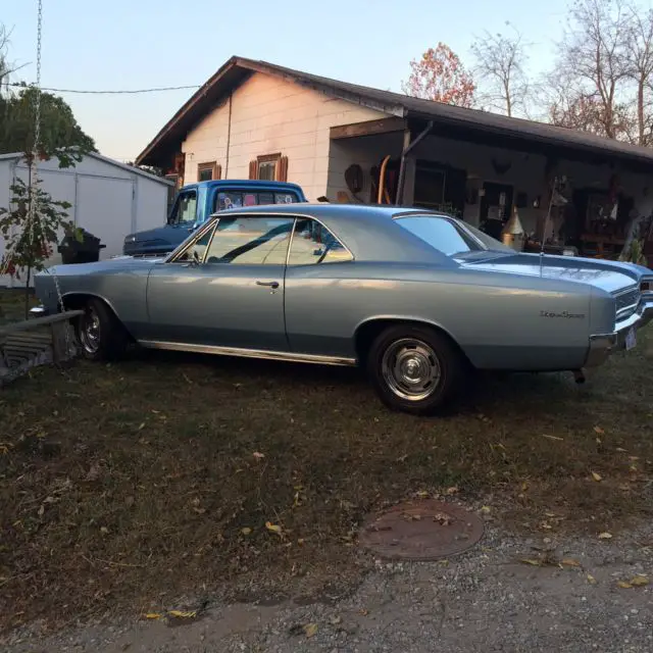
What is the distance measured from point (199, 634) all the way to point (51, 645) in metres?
0.52

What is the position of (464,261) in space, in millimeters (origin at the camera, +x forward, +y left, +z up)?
(4625, -953, 447)

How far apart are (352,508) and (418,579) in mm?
643

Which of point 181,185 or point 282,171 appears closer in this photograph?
point 282,171

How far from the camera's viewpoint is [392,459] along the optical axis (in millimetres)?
3961

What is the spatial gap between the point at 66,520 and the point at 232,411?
170 cm

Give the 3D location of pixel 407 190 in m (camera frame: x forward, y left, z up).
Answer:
(13.15, -1.59, 2.67)

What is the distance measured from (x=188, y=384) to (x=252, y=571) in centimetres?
283

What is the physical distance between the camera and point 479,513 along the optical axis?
340 cm

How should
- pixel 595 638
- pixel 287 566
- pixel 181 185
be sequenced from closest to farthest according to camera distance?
pixel 595 638, pixel 287 566, pixel 181 185

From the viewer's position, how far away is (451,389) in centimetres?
446

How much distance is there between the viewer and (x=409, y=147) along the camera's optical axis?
10.7 metres

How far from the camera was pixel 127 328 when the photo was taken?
591cm

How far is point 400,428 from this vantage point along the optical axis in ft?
14.6

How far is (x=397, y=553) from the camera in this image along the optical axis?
9.89ft

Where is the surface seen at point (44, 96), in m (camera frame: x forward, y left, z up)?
(12.29, 5.17, 4.21)

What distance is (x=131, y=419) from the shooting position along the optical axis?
14.8 feet

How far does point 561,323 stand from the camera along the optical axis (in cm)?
402

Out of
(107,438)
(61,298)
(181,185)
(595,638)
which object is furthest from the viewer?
(181,185)

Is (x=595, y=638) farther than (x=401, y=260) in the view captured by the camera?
No

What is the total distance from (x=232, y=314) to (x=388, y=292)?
1.36 meters

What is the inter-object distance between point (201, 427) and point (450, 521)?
180 centimetres

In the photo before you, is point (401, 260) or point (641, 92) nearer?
point (401, 260)
